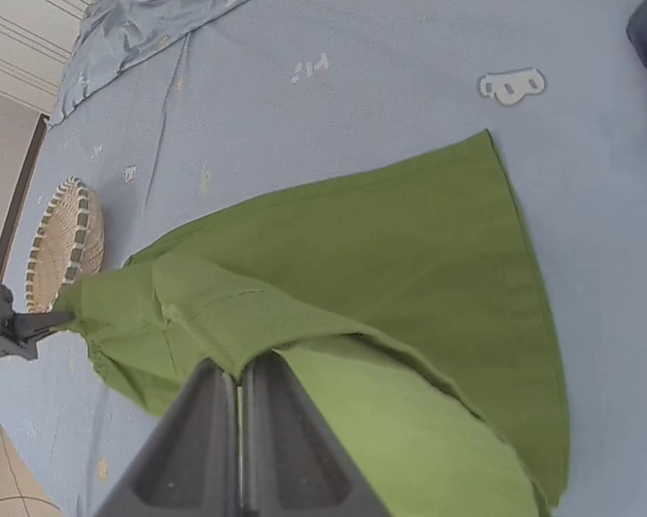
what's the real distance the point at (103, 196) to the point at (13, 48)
153.1 centimeters.
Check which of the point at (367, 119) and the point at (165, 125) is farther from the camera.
The point at (165, 125).
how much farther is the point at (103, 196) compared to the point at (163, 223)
15.0 centimeters.
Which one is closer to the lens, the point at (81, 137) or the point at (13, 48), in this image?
The point at (81, 137).
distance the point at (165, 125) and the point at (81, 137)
46.2 centimeters.
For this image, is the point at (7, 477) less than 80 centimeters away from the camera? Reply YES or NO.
NO.
